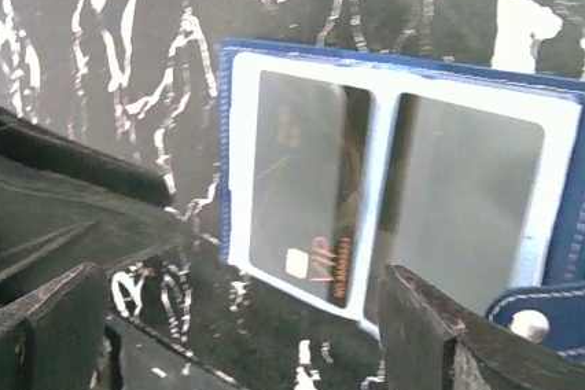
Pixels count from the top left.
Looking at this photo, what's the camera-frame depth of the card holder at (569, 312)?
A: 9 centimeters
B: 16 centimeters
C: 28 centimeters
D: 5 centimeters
B
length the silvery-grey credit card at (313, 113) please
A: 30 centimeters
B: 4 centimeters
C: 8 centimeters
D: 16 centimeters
C
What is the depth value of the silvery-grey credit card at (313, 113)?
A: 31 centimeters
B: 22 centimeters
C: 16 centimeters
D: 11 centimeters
B
